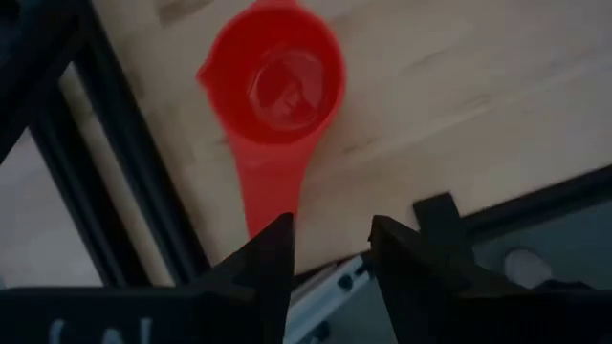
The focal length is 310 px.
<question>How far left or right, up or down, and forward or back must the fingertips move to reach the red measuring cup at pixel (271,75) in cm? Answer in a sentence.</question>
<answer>The move is 3.5 cm left, 4.8 cm up and 11.7 cm forward.</answer>
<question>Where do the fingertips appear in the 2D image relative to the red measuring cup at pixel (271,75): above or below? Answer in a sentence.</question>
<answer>The fingertips appear below the red measuring cup at pixel (271,75) in the 2D image.</answer>
